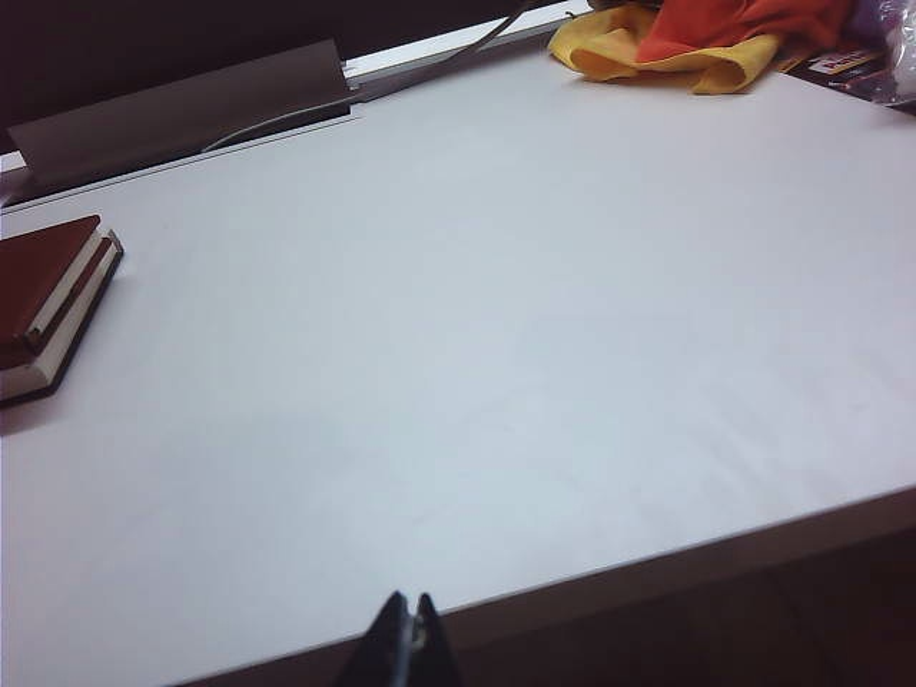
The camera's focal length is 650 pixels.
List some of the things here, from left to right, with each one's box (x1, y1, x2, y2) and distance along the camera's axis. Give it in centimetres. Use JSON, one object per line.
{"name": "brown book", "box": [0, 216, 103, 369], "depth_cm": 41.6}
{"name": "brown book", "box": [0, 232, 123, 408], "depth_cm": 37.3}
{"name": "black monitor", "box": [0, 0, 520, 152], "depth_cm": 69.3}
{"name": "black cable", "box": [202, 0, 535, 153], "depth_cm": 71.1}
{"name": "yellow cloth", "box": [548, 4, 781, 94], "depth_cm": 60.2}

